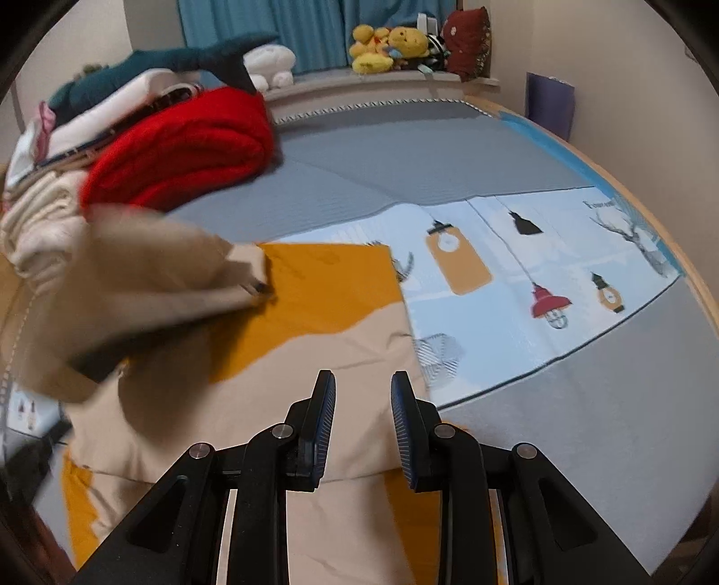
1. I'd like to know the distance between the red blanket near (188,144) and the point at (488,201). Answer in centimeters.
It's about 62.7 cm.
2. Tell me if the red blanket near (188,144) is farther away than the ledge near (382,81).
no
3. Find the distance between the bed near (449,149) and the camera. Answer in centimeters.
Estimated at 58.3 cm.
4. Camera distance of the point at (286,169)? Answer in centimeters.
59.2 cm, roughly.
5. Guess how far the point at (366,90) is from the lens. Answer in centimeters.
Looks like 83.4 cm.
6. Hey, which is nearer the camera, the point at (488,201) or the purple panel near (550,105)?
The point at (488,201) is closest.
